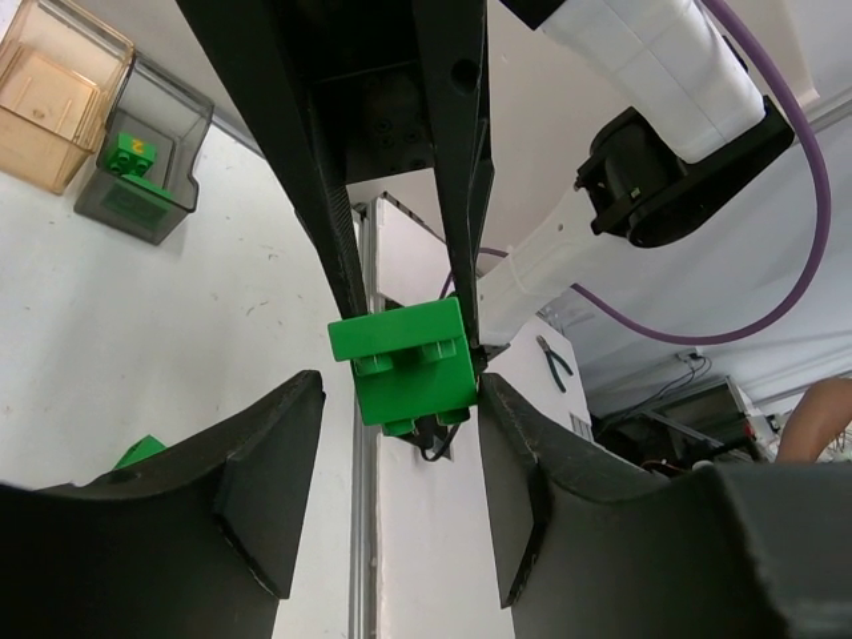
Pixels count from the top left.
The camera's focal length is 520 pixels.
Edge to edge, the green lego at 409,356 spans 3.0 centimetres.
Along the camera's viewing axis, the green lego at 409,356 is 13.3 centimetres out.
